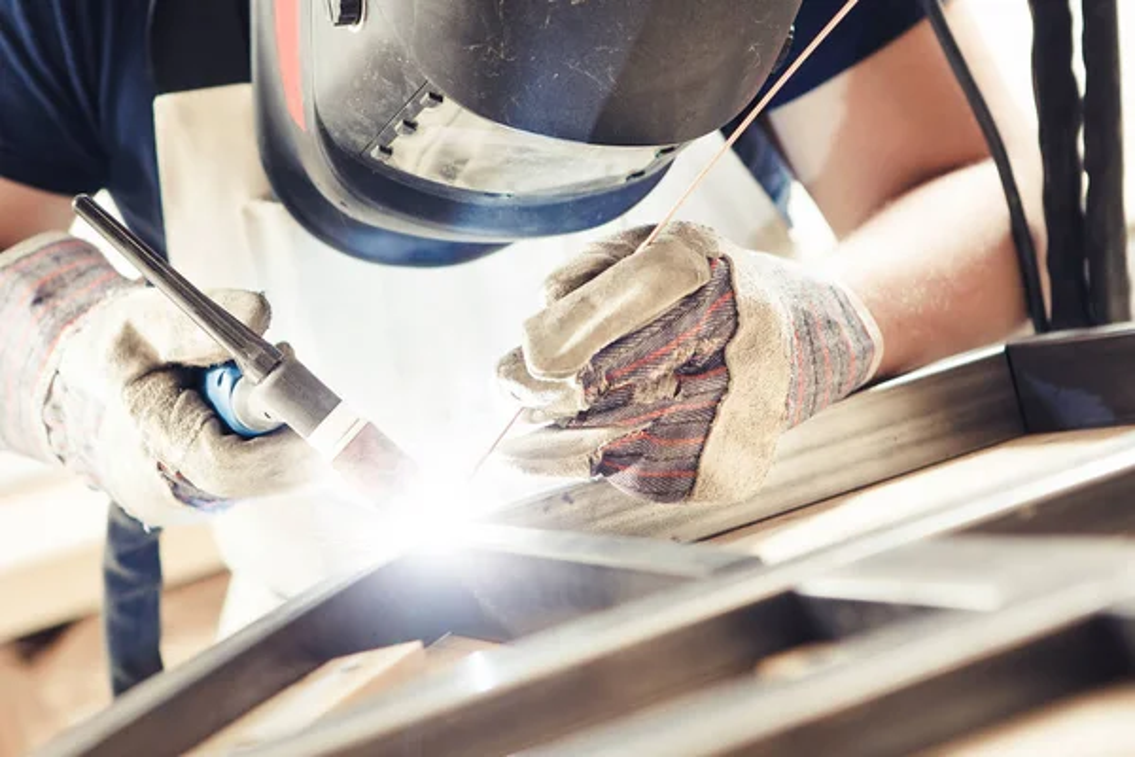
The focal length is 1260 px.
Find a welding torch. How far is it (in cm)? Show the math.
Pixel: (265, 377)
Edges: (72, 203), (394, 491)
Size in pixels = sqrt((394 - 72)^2 + (491 - 203)^2) = 432 px
Real size: about 22.4 cm
Distance from the camera = focal length * real size / size in pixels = 1260 * 22.4 / 432 = 65.3 cm
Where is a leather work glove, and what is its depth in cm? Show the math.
Pixel: (680, 364)
Edges: (517, 398), (876, 326)
Size in pixels = sqrt((876 - 517)^2 + (398 - 326)^2) = 366 px
Real size: about 20.6 cm
Distance from the camera = focal length * real size / size in pixels = 1260 * 20.6 / 366 = 70.9 cm
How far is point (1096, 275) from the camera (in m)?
0.871
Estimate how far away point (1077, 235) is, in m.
0.884
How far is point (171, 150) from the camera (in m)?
0.956
